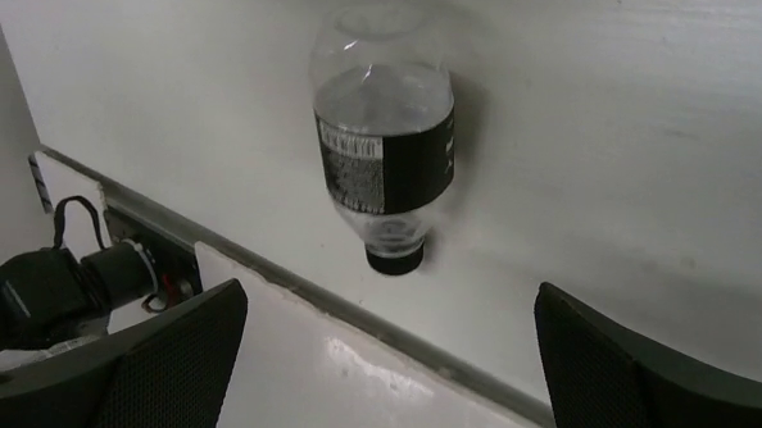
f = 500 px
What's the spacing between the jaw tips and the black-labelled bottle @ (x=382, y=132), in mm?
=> 72 mm
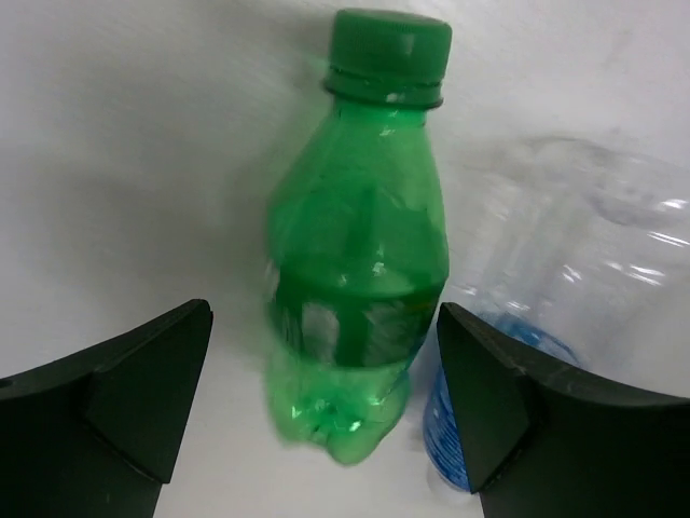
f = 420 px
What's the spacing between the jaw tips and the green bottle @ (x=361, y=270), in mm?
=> 36 mm
